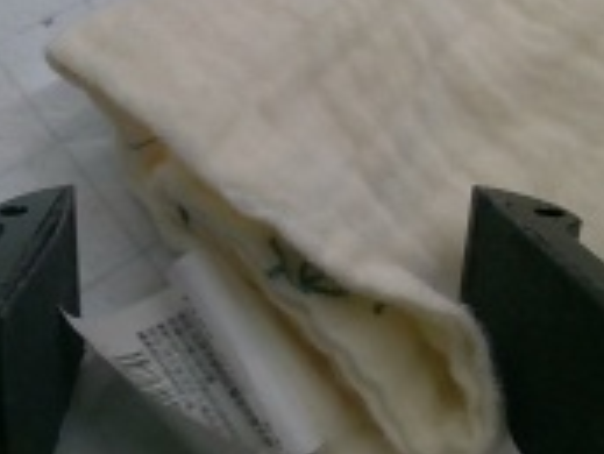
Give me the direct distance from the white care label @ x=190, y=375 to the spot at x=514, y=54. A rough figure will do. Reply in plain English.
approx 6cm
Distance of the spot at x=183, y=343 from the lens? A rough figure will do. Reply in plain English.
Roughly 10cm from the viewpoint.
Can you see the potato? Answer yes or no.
No.
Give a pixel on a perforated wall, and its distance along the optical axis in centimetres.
I can't answer that: there isn't a perforated wall in the photo.
